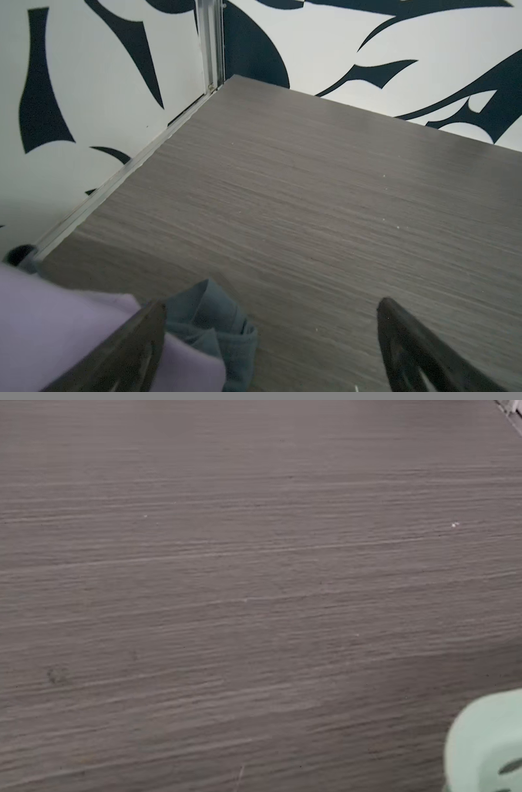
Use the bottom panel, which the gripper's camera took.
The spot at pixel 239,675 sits 8.7 inches from the camera.
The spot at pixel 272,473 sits 12.5 inches from the camera.
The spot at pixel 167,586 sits 10.0 inches from the camera.
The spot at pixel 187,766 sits 7.8 inches from the camera.
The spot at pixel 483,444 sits 13.7 inches from the camera.
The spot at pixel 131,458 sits 12.5 inches from the camera.
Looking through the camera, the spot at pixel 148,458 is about 12.5 inches away.
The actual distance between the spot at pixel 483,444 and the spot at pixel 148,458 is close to 9.0 inches.
